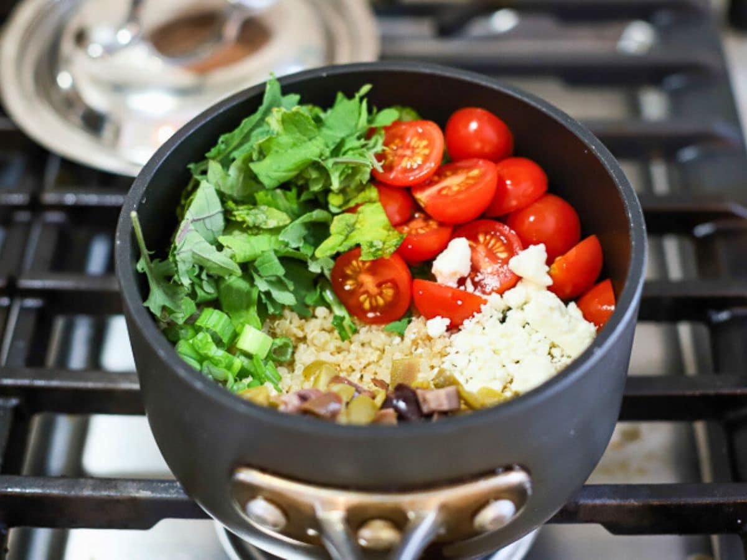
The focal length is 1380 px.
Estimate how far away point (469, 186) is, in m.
0.50
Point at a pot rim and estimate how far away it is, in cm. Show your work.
Location: (414, 428)
Endpoints: (119, 279), (645, 260)
Span in the image = sqrt((645 - 119)^2 + (279 - 260)^2) = 526 px
Actual span: about 16.3 cm
Distance = focal length * actual span / span in the image = 1380 * 16.3 / 526 = 42.8 cm
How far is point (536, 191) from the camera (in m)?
0.50
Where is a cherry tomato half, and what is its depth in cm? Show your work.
Location: (458, 190)
Endpoints: (421, 205), (497, 174)
Span in the image = sqrt((497 - 421)^2 + (205 - 174)^2) = 82 px
Actual span: about 3.0 cm
Distance = focal length * actual span / span in the image = 1380 * 3.0 / 82 = 50.5 cm
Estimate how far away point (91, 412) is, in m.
0.53
